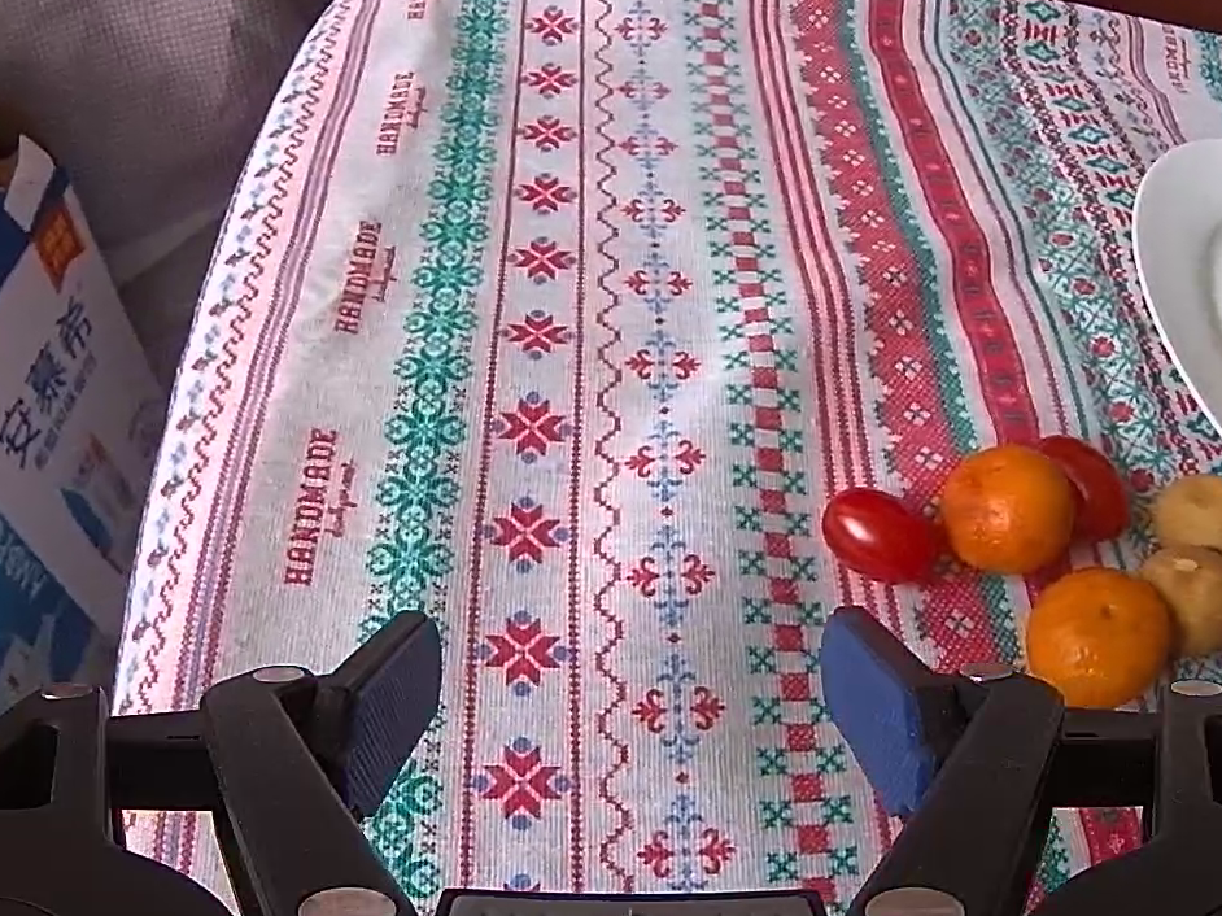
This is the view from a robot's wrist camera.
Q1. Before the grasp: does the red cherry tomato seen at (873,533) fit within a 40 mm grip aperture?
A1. yes

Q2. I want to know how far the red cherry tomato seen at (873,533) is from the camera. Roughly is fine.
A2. 211 mm

